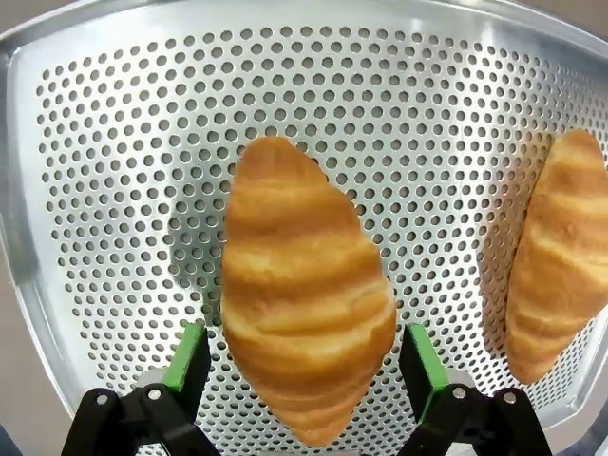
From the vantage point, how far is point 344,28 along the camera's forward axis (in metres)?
0.125

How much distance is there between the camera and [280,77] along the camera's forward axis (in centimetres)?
13.0

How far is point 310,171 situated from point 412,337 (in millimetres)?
72

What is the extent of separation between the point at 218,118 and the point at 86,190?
6.8 centimetres

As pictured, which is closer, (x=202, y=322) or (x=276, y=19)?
(x=276, y=19)

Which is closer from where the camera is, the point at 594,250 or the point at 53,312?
the point at 594,250

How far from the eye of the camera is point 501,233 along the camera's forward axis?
0.523 ft

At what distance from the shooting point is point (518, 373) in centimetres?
16.3

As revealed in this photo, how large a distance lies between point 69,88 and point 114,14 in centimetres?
3.8

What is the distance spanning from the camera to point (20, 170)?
124 mm

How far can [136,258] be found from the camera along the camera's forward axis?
143mm

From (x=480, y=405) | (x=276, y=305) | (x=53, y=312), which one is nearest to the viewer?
(x=480, y=405)

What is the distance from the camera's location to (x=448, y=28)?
0.416ft

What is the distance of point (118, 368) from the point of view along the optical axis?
15.9cm

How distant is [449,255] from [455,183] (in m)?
0.035

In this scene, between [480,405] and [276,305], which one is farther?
[276,305]

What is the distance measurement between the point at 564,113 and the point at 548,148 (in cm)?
2.5

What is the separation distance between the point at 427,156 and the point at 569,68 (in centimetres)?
11.2

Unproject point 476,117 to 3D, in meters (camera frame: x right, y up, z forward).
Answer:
(0.080, 0.055, 0.142)

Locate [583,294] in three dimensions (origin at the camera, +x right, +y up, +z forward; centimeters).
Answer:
(13.2, -2.8, 12.3)

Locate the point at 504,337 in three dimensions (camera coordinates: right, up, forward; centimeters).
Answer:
(12.3, -6.3, 18.1)

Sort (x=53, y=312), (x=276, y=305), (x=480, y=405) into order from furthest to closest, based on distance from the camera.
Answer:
(x=53, y=312)
(x=276, y=305)
(x=480, y=405)

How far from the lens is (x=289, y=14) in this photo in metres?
0.120
